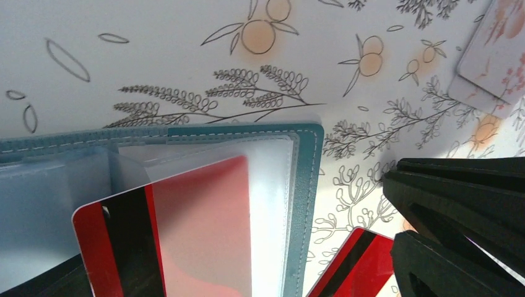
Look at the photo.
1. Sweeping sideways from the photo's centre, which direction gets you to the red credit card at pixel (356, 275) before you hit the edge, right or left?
right
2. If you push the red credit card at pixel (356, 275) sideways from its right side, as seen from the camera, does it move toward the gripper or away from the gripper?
toward the gripper
